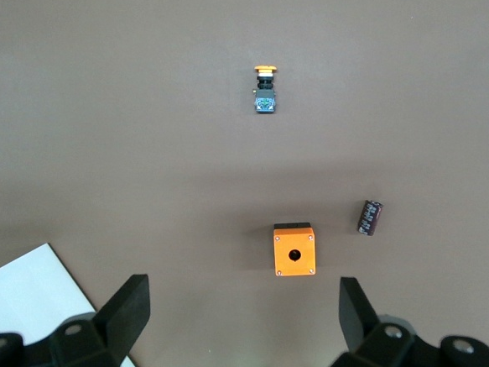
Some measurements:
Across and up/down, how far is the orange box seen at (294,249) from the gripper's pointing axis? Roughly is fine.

It's 6 centimeters right and 13 centimeters down in the gripper's frame.

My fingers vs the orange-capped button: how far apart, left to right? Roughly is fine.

Roughly 1 centimeter right.

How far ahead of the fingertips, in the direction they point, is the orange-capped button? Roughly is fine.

42 centimeters forward.

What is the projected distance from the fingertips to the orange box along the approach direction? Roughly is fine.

40 centimeters forward.

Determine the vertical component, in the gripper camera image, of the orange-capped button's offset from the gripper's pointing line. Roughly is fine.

Just 14 centimeters up.

